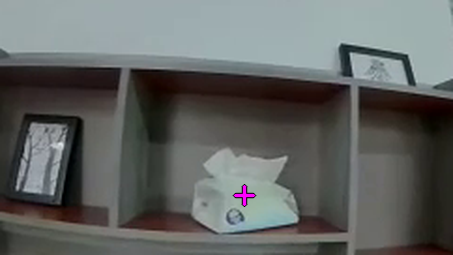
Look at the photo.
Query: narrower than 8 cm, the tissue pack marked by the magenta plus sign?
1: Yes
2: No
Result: 2
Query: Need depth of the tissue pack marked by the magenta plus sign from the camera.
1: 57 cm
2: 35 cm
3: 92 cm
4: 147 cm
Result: 2
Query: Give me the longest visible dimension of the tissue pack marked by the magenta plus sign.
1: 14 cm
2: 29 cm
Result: 1
